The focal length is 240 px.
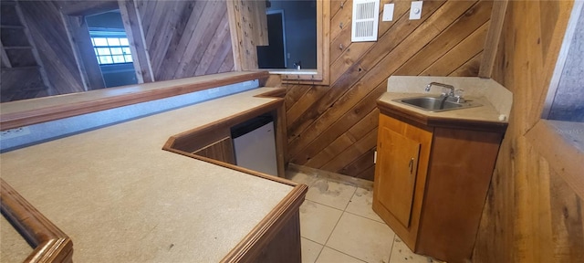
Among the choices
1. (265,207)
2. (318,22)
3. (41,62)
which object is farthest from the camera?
(41,62)

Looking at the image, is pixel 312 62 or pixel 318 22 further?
pixel 312 62

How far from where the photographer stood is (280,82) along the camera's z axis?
2.53m

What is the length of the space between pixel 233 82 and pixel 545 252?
2090 millimetres

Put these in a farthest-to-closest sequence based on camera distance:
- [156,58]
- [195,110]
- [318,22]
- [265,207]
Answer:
[156,58], [318,22], [195,110], [265,207]

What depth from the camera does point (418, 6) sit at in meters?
1.75

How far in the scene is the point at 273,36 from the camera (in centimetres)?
539

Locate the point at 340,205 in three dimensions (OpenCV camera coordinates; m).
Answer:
(0.44, 0.68, 2.14)

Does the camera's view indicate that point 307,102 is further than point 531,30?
Yes

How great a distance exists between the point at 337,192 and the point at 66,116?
209 centimetres

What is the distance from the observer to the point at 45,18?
388 centimetres

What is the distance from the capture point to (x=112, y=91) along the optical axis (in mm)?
1588

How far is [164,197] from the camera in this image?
2.34 feet

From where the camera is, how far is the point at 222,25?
2646 mm

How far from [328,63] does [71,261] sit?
6.93 ft

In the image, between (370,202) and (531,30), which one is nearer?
(531,30)

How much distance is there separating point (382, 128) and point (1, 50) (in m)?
5.79

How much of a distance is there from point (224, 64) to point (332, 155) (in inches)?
65.4

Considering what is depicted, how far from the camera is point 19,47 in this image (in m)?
3.93

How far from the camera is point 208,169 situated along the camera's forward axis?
88cm

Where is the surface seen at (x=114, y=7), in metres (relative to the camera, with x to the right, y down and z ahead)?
(-2.39, -1.67, 3.18)

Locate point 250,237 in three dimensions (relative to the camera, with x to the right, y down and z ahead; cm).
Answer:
(-10, 25, 55)

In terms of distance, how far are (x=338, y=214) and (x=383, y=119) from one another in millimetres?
905
